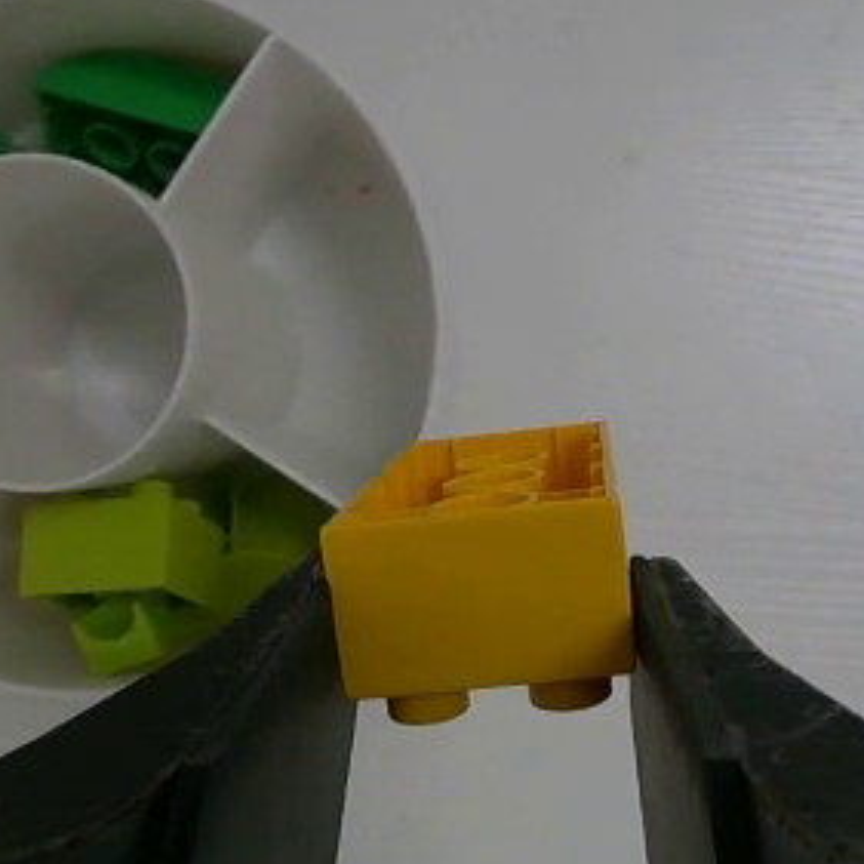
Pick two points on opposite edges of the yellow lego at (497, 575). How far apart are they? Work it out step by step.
True size ≈ 3.0 cm
Edge pixels: (334, 595), (624, 560)
Size in the image = √((624 − 334)² + (595 − 560)²) = 292 px
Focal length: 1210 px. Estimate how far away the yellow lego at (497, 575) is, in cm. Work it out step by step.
Depth = focal length × true size ÷ size in the image = 1210 × 3.0 ÷ 292 = 12.4 cm
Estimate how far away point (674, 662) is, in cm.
10.4
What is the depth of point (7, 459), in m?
0.24
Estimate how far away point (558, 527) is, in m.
0.12
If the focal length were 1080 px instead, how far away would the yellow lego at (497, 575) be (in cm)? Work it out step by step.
Depth = focal length × true size ÷ size in the image = 1080 × 3.0 ÷ 292 = 11.1 cm
